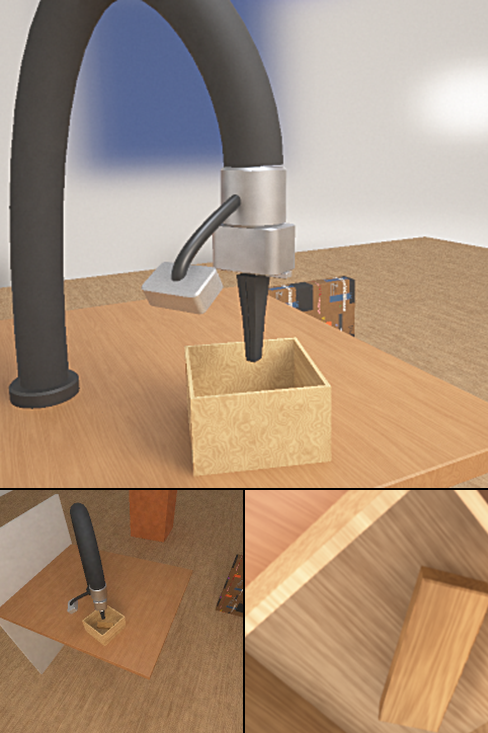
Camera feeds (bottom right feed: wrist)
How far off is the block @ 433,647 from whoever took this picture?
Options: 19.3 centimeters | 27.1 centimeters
19.3 centimeters
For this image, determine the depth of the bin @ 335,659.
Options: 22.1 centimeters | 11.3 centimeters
22.1 centimeters
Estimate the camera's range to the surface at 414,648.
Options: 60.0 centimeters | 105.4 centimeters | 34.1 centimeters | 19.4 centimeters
19.4 centimeters
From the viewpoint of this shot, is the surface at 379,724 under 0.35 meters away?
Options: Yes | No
Yes
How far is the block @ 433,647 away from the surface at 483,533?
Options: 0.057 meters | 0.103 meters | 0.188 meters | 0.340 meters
0.057 meters
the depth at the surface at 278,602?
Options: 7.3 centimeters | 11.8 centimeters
11.8 centimeters
